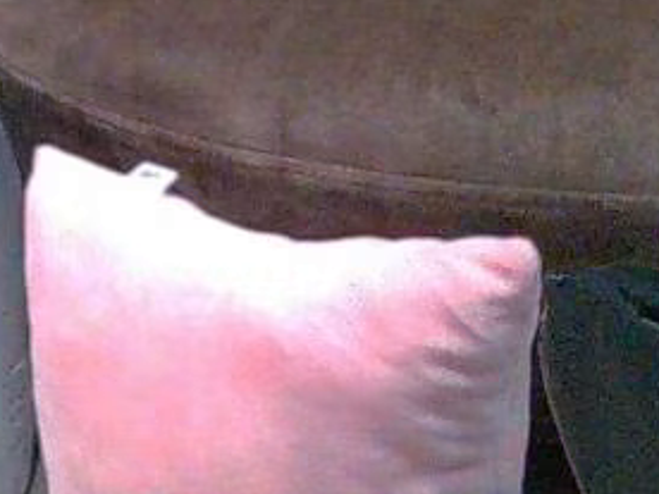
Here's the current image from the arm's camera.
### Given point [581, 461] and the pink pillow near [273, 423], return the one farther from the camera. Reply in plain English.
My answer is the pink pillow near [273, 423].

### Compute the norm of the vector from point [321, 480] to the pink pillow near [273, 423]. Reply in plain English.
About 1.1 inches, straight-line.

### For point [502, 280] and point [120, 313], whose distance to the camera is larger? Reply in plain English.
point [120, 313]

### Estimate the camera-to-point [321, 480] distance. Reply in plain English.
14.3 inches from the camera.

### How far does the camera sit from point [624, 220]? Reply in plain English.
Around 15.6 inches.

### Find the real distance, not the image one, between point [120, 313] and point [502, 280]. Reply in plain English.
I get 6.4 inches.

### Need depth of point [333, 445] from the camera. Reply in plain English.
It's 14.1 inches away.

